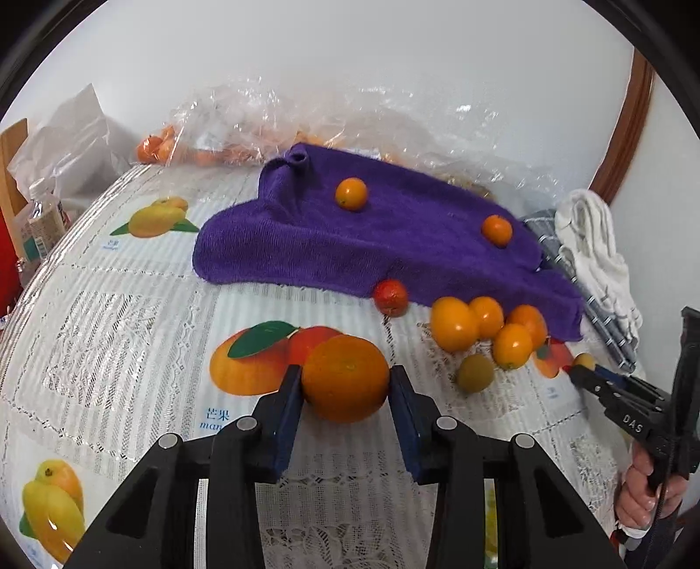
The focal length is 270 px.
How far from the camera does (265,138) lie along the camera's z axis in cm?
26.4

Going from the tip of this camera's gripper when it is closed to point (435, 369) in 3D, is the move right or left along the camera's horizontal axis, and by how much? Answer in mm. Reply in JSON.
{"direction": "right", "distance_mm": 57}

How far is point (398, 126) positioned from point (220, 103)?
0.827 feet

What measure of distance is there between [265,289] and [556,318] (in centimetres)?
27.0

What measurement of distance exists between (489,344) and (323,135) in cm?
30.8

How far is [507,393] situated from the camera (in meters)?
0.160

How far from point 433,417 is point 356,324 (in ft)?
0.307

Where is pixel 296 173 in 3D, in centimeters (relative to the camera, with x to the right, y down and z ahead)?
(-4.7, -12.5, 23.5)

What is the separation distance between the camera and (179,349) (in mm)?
123

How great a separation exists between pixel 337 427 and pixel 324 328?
5.9cm

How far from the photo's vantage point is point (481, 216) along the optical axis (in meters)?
0.342

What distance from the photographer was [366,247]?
0.163 metres

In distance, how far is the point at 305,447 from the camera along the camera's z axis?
110 millimetres

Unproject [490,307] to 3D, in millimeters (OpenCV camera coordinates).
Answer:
(102, 3, 171)

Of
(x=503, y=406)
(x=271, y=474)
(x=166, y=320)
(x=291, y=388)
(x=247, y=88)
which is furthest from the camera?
(x=247, y=88)

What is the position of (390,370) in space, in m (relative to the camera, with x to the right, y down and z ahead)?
(0.019, 0.029, 0.113)

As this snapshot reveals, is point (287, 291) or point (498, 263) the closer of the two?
point (287, 291)

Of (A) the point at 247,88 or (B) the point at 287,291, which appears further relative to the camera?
(A) the point at 247,88

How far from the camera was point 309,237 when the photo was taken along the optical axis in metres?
0.155

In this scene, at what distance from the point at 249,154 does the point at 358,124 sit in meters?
0.153

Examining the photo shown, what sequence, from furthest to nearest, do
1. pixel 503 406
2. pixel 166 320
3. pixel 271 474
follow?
pixel 503 406
pixel 166 320
pixel 271 474

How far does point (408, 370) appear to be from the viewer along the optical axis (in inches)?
6.09

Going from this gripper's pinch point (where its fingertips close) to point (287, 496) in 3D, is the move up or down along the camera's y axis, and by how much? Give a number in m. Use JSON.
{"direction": "down", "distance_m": 0.048}

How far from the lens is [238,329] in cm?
14.2

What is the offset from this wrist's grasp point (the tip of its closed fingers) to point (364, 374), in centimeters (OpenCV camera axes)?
(0.7, -0.7, -2.8)

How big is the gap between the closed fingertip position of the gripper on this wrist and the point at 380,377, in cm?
2.9

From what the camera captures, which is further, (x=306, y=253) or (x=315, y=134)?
(x=315, y=134)
